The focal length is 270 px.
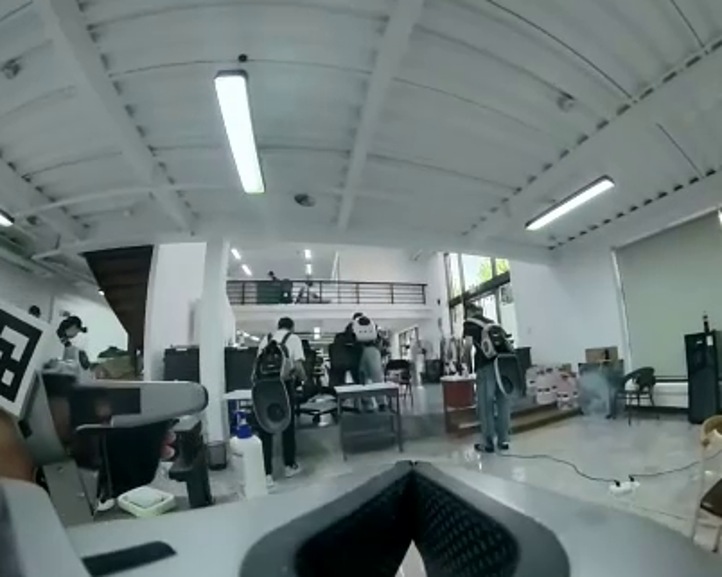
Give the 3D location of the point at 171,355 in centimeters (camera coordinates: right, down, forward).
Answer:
(-242.5, 74.7, 314.3)

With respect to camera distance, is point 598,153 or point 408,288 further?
point 408,288

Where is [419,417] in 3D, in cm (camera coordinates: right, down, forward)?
(76.7, 177.1, 339.1)

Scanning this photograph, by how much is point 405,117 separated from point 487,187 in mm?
1406

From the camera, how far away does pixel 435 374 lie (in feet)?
15.786

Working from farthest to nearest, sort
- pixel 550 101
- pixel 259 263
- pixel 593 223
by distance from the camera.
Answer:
pixel 259 263 → pixel 593 223 → pixel 550 101

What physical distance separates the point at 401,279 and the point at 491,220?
6.825ft

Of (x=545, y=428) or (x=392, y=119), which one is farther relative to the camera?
(x=545, y=428)

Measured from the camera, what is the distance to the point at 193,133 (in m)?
2.190

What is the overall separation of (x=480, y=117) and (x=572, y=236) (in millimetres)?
3305

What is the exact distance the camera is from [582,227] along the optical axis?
11.689 feet

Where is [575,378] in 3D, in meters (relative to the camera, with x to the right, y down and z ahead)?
(3.484, 1.387, 3.416)

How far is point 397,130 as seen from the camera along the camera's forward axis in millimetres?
2267

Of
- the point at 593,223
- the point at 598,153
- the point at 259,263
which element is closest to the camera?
the point at 598,153

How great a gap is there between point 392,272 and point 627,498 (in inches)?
184.50

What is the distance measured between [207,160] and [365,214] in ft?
6.447

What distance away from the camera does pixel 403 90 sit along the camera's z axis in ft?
6.117

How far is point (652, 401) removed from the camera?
2.237 meters

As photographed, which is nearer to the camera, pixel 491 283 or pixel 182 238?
pixel 182 238

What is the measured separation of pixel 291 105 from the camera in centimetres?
202.4

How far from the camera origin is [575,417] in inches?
117.86

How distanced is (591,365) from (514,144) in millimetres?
3351

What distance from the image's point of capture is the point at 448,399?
340.9 cm
